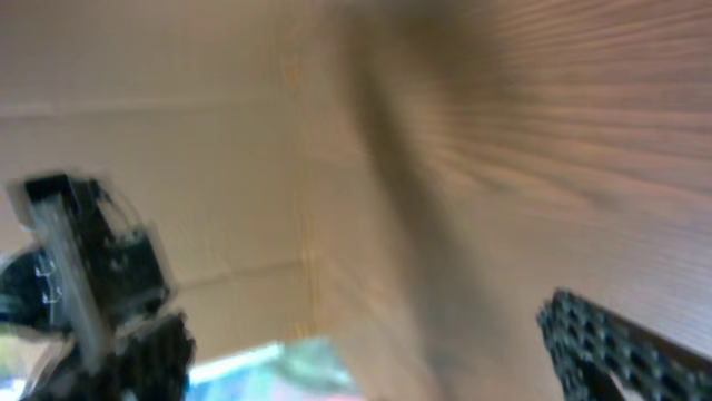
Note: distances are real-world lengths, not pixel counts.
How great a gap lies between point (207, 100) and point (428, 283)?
586 mm

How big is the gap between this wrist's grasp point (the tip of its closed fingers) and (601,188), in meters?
0.186

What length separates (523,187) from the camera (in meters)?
0.259

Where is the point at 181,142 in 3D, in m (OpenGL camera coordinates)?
(-0.351, 0.116, -0.738)

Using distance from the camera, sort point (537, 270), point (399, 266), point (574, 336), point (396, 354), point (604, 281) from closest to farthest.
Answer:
point (574, 336) < point (604, 281) < point (537, 270) < point (399, 266) < point (396, 354)

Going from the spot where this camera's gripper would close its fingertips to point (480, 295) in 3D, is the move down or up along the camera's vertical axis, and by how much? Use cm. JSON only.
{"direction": "down", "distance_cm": 5.3}

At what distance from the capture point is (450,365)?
15.40 inches

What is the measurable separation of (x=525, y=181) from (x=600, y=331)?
0.201m

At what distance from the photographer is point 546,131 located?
234mm

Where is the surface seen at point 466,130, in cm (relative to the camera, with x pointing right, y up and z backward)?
(9.7, 5.7, -30.6)

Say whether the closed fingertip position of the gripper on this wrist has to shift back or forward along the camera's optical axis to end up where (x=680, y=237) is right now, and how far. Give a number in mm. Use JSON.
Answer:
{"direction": "forward", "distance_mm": 79}

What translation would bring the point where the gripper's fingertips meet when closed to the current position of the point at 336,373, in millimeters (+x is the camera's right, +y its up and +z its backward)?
(-45, -449, -899)

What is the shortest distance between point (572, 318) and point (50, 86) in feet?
2.748

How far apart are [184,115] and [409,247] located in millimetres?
553

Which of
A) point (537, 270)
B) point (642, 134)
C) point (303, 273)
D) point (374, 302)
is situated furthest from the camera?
point (303, 273)

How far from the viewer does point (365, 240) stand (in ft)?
1.851

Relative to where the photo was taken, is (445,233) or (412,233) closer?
(445,233)

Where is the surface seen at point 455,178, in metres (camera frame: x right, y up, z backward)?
(0.094, 0.018, -0.331)

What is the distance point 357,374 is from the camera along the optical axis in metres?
0.709

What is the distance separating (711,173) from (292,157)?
2.397 ft

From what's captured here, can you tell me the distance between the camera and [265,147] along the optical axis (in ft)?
2.616

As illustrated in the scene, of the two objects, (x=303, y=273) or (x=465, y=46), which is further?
(x=303, y=273)

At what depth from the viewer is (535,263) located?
0.850ft

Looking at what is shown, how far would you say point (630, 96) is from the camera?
18.5 centimetres

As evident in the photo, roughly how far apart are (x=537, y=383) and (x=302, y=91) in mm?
667

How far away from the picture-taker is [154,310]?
0.988ft

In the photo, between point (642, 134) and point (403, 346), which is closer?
point (642, 134)
